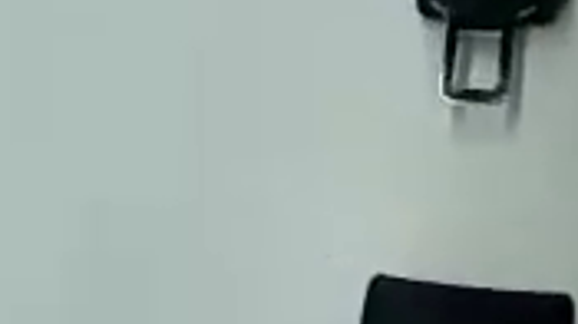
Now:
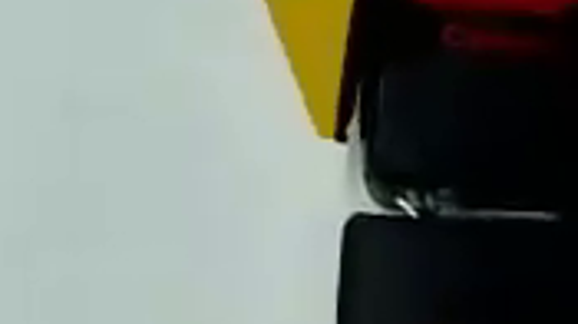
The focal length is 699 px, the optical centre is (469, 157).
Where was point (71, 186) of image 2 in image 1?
[147, 239]
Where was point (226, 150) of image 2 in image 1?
[274, 222]
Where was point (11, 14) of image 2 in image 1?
[101, 95]
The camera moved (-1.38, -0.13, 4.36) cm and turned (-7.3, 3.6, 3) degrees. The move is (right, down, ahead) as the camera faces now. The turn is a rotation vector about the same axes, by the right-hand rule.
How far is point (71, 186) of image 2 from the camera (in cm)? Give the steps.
Same point in image 1: (147, 239)
Lens distortion: too large to triangulate
Depth by eye ≈ 14.9 cm
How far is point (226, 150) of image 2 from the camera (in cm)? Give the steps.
Same point in image 1: (274, 222)
Lens distortion: too large to triangulate
Depth by eye ≈ 15.3 cm
